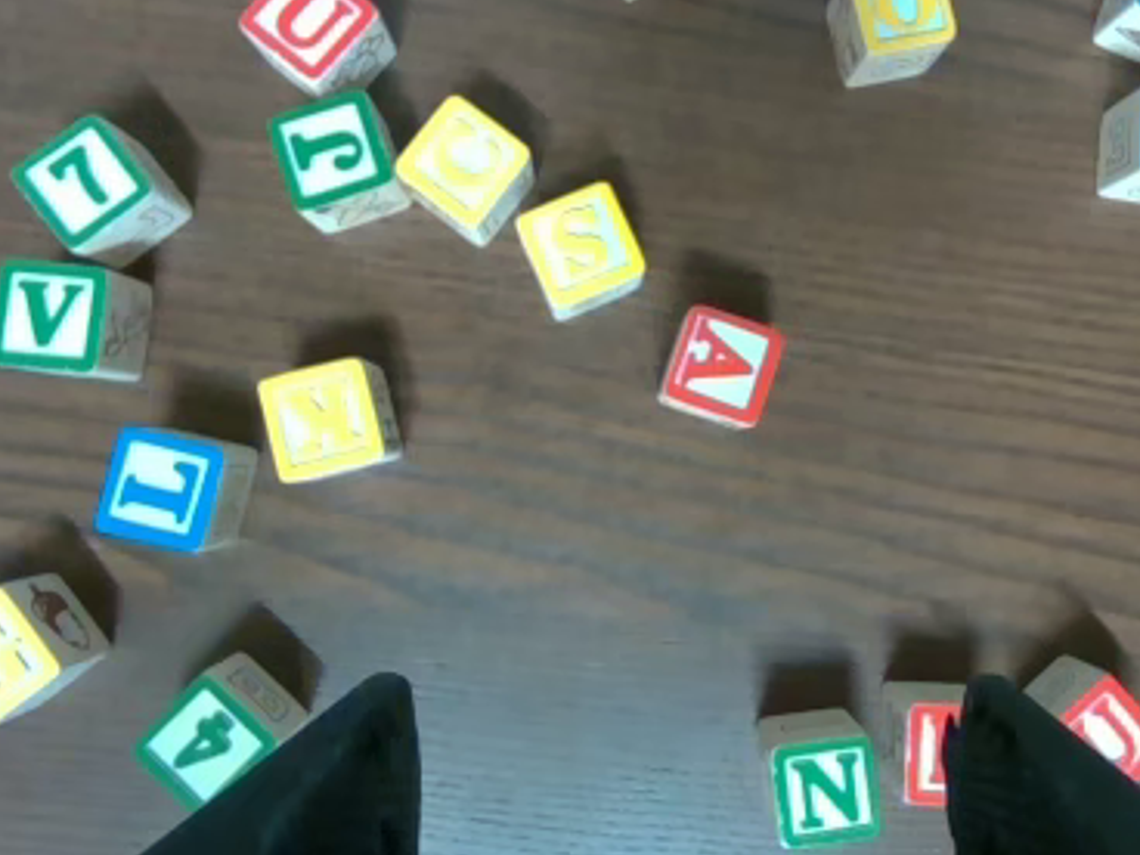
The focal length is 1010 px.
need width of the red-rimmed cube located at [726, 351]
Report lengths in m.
Just about 0.030m.

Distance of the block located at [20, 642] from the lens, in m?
Approximately 0.274m.

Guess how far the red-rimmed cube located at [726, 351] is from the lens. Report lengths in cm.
Its depth is about 29.6cm.

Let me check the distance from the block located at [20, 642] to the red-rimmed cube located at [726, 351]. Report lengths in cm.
Somewhere around 21.2cm.

